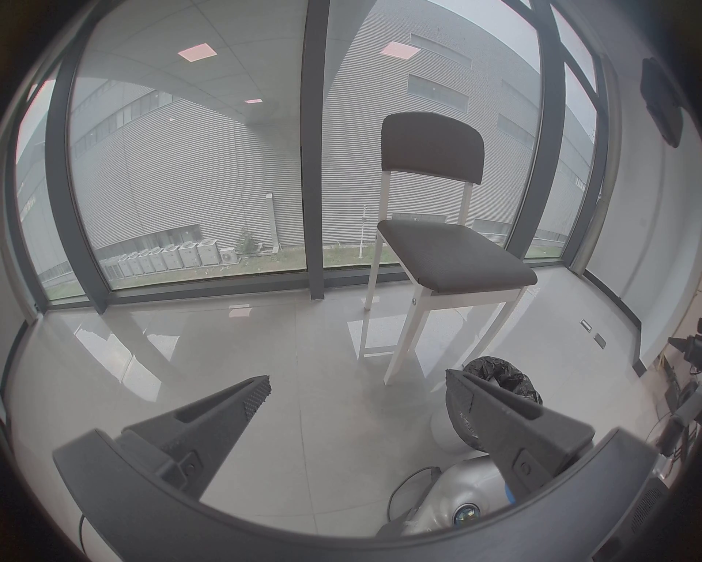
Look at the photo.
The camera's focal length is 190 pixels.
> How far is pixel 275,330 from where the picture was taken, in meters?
0.717m
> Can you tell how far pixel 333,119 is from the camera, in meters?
0.617m
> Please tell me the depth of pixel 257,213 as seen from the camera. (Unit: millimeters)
747mm
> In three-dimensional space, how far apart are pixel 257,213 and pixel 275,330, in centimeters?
50.6cm
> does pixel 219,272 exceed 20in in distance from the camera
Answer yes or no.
yes
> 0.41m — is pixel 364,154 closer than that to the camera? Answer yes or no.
no
